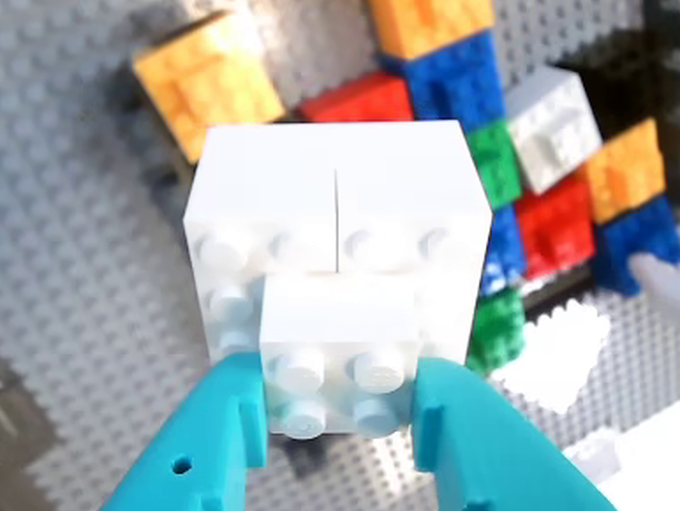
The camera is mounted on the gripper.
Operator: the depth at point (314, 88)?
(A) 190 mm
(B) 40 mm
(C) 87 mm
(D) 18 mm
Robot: A
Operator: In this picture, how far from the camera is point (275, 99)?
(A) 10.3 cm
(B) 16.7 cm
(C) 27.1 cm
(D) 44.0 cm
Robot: B
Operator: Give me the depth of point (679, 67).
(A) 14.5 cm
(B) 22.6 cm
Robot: B
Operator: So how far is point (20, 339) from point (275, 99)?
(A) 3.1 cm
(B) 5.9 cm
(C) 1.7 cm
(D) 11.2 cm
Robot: D
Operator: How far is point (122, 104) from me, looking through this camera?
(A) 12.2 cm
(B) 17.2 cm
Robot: B
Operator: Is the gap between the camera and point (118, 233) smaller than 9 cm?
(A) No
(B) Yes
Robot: A
